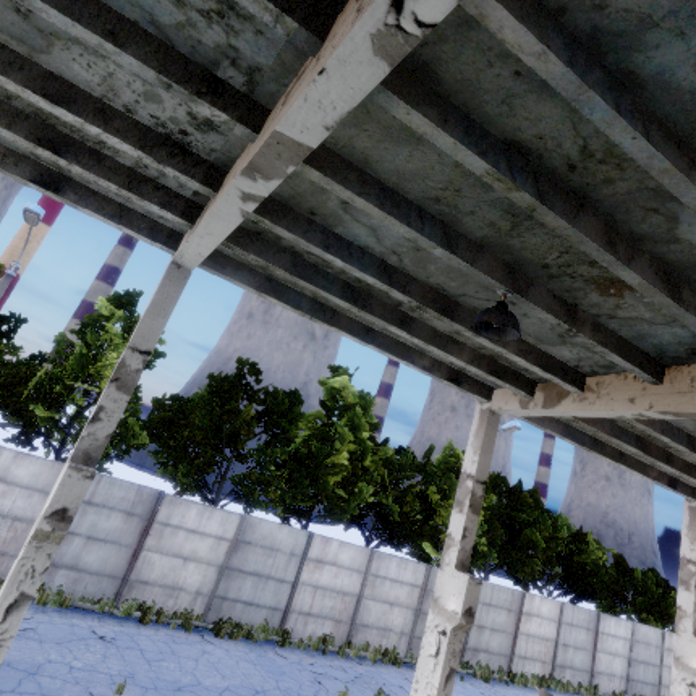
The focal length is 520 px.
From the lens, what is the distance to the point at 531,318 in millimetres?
6653

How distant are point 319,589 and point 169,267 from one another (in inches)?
716

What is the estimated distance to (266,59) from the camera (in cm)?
391

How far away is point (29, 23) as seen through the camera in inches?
171

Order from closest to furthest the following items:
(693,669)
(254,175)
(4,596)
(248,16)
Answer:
(248,16) < (254,175) < (4,596) < (693,669)

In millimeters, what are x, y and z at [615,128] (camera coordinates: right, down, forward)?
(1802, -1477, 3193)

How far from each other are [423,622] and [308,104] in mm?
24886

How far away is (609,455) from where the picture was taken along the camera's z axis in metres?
11.0

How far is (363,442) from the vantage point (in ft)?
83.9

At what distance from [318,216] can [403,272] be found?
53.0 inches

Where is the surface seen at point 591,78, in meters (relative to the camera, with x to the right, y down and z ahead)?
(1.55, -1.71, 2.99)

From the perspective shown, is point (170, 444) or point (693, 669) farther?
point (170, 444)

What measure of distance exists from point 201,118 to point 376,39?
2.82 meters

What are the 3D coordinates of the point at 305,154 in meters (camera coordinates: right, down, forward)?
(-0.31, -1.45, 3.75)

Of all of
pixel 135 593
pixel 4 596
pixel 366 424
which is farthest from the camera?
pixel 366 424

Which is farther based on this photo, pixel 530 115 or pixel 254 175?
pixel 254 175

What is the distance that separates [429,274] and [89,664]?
542 inches

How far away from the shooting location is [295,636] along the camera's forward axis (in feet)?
70.1

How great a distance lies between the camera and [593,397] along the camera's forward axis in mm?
7646

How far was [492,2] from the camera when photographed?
2662 millimetres

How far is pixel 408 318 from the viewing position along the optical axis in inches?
301

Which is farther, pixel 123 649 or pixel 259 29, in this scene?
pixel 123 649

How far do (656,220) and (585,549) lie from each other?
35.6 meters
